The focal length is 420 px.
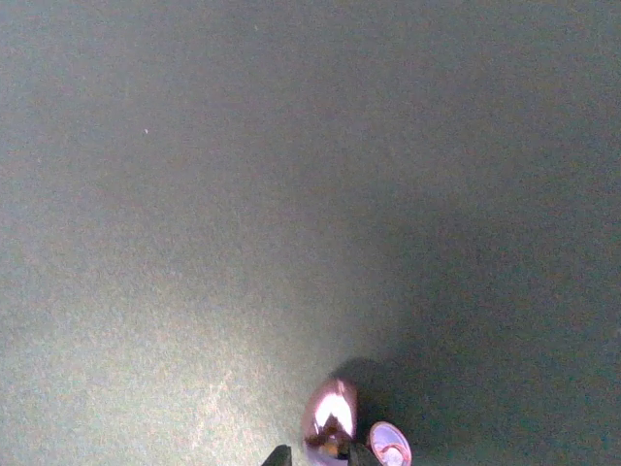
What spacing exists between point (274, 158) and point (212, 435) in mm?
85

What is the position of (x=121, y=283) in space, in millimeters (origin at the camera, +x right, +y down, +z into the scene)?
(-62, 17, 136)

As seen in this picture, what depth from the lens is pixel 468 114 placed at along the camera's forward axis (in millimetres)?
113

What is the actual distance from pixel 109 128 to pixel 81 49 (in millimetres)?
33

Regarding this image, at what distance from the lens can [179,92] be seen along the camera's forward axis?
0.14 m

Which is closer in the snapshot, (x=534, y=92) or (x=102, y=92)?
(x=534, y=92)

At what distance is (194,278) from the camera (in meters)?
0.13

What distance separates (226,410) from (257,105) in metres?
0.09

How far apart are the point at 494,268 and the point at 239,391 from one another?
0.08 m

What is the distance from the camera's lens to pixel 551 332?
4.09 inches

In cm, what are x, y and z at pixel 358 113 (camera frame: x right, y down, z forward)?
(1.4, -3.5, 12.1)

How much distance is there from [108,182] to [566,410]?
0.490 feet

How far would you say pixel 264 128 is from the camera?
12.8cm

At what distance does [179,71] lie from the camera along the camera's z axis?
0.14 meters

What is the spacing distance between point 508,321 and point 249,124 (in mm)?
92

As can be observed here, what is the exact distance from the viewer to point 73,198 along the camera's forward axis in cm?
14.4

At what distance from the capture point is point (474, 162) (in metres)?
0.11

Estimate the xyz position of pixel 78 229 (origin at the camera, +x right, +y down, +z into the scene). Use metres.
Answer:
(-0.079, -0.001, 0.143)

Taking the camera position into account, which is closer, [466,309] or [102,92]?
[466,309]

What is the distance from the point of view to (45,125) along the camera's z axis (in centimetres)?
15.0

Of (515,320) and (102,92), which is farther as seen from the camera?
(102,92)
